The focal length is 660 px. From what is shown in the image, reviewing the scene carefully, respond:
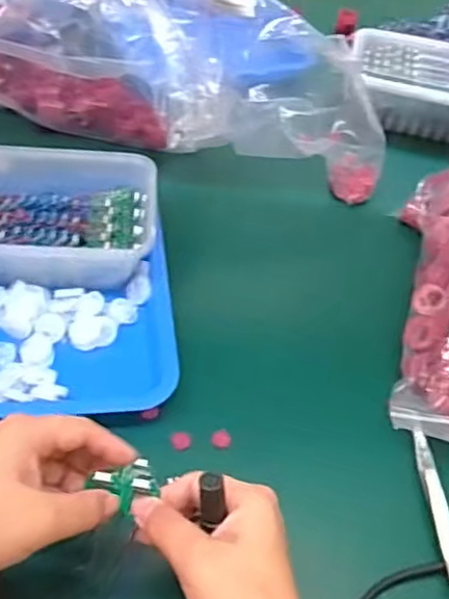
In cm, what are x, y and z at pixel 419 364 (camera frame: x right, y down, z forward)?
(15.9, 5.2, 56.5)

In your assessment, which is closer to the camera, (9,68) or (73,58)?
(73,58)

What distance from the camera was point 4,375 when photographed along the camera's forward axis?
0.522 metres

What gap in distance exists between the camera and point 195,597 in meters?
0.345

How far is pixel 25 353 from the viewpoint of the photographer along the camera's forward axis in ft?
1.803

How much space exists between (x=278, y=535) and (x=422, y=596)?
6.53 inches

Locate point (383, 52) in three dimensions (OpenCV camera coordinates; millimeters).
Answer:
(210, -328, 871)

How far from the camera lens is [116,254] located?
0.602 m

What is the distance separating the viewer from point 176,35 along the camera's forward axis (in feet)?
2.439

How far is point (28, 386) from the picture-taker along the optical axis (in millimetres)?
521

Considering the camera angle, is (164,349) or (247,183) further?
(247,183)

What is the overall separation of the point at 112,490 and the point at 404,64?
683mm

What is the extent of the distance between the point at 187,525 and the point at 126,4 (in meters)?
0.630

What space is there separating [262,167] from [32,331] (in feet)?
1.175

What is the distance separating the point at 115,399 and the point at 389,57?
59.8 centimetres

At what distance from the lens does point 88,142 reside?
81.1 centimetres

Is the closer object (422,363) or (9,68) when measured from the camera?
(422,363)

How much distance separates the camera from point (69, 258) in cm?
59.5

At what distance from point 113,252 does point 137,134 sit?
0.228 metres

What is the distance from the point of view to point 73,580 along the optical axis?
425 mm

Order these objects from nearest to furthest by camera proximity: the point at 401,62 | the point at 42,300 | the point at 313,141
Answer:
the point at 42,300
the point at 313,141
the point at 401,62

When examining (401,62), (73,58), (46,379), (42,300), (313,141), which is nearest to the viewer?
(46,379)

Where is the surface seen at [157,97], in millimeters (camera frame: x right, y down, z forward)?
(-79, -237, 757)
